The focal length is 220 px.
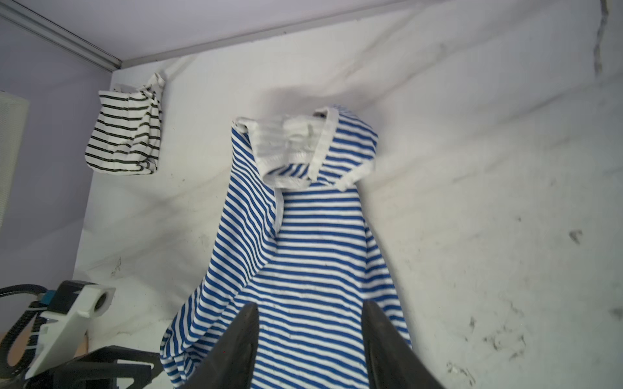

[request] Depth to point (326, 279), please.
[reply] 26.1 cm.
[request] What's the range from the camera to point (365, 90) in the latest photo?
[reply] 26.5 cm.
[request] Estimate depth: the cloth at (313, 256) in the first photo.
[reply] 27.0 cm.
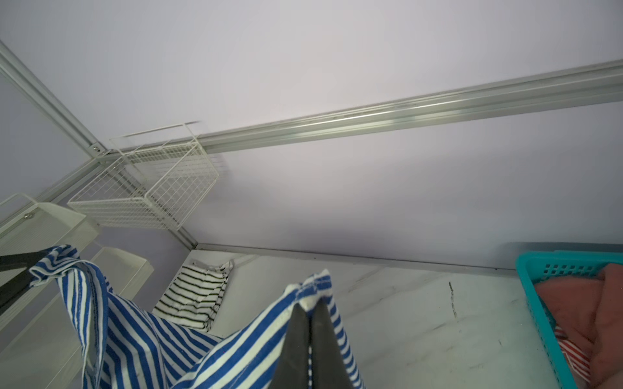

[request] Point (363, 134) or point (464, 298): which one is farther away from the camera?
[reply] Point (464, 298).
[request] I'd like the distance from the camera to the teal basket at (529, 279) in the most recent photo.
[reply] 36.1 cm.
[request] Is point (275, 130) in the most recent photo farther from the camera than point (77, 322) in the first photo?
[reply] Yes.
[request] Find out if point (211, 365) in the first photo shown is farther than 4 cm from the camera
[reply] Yes.
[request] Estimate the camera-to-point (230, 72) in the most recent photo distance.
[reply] 35.4 cm.
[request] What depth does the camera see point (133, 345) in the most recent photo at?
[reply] 20.4 cm.
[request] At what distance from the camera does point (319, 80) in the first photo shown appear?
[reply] 29.4 cm.
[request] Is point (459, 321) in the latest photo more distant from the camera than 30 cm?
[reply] Yes.
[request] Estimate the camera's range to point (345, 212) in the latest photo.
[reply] 50.6 cm.
